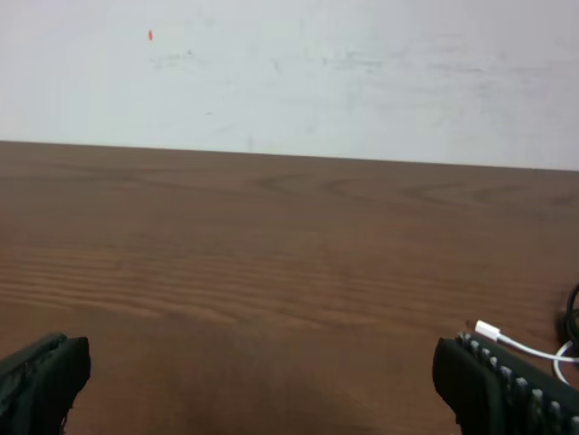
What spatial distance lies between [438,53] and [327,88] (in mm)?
154

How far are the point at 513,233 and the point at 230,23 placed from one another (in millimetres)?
439

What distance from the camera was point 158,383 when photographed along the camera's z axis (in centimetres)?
26.4

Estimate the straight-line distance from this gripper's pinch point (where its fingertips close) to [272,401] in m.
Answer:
0.187

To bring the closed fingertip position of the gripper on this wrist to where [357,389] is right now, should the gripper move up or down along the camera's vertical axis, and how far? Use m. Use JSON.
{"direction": "down", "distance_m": 0.085}

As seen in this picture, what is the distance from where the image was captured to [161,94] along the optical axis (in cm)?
56.7

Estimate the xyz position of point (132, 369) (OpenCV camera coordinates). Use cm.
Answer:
(-11.2, 10.8, 27.1)

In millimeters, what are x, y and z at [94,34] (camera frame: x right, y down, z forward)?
(-271, -254, 526)

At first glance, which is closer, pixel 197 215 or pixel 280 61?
pixel 197 215

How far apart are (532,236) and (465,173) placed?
0.162 m

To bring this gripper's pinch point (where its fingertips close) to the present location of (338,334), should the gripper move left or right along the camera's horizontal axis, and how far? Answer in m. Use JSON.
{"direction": "right", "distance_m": 0.045}

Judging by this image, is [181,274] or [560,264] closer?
[181,274]

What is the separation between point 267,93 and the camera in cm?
56.6

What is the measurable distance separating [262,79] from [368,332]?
0.388 m

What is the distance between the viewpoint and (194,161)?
0.575 metres

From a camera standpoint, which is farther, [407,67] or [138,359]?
[407,67]

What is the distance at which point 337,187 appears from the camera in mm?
530

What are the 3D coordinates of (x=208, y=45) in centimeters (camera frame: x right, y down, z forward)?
(-11.3, -23.7, 53.4)

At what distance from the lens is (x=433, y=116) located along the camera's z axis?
0.583 meters

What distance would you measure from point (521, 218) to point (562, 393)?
48.9 cm

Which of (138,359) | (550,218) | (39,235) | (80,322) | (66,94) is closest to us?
(138,359)

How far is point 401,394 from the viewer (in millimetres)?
273

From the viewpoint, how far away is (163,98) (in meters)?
0.570

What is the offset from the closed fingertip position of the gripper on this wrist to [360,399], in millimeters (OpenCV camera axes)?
(54, 89, 173)

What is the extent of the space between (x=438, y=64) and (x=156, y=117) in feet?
1.351

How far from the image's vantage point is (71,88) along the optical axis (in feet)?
1.844

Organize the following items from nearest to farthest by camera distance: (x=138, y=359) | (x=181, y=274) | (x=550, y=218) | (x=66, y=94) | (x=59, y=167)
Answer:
(x=138, y=359), (x=181, y=274), (x=550, y=218), (x=59, y=167), (x=66, y=94)
